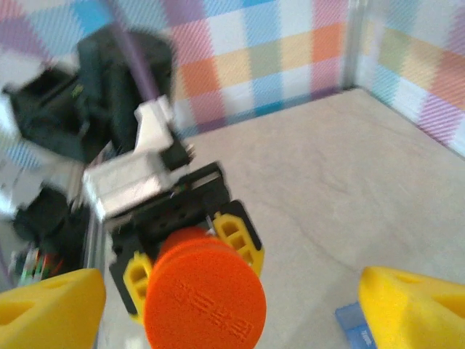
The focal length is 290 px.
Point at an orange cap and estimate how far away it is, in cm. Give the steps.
Position in the image: (205, 294)
Opposite edges: (147, 287), (262, 287)
Apparent span = 262 - 147 = 115 px
Physical span ≈ 4.8 cm
Distance = focal length × physical span / apparent span = 290 × 4.8 / 115 = 12.1 cm
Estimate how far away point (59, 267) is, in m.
0.505
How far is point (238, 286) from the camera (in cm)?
11.9
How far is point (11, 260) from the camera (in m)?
0.549
